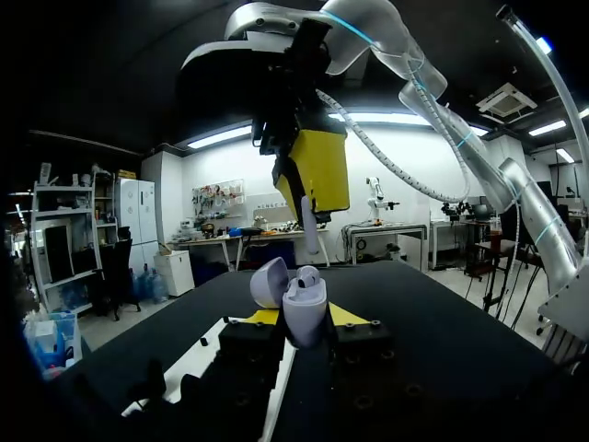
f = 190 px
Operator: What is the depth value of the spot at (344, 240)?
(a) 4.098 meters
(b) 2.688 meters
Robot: b
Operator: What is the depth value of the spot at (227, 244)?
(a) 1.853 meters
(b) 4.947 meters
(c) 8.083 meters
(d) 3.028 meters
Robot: d
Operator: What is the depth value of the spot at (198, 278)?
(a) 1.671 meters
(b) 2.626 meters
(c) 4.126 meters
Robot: b
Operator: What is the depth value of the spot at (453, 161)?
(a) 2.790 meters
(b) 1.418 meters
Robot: a
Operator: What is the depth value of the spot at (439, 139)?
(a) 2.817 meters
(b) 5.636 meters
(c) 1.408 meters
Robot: a
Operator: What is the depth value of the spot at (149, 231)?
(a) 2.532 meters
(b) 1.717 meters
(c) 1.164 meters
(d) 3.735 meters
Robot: a
